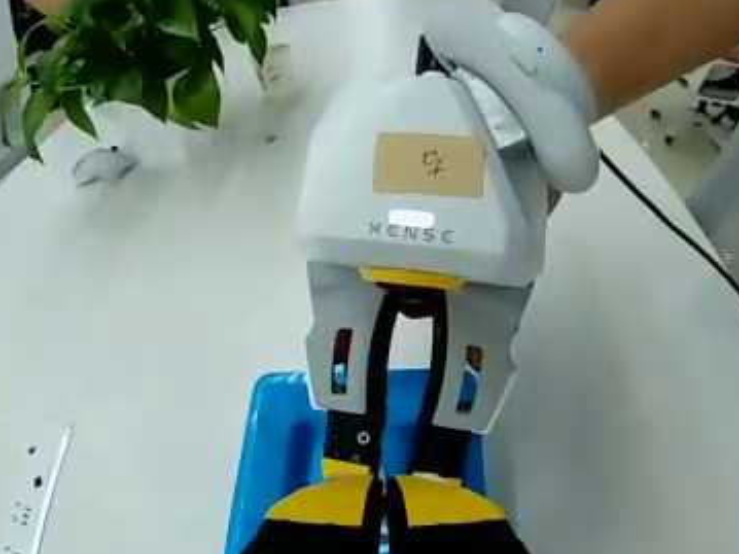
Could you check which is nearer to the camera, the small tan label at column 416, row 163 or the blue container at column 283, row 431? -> The small tan label.
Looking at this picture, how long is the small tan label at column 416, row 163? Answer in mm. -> 25 millimetres.
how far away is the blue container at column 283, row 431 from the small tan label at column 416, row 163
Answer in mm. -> 198 millimetres.
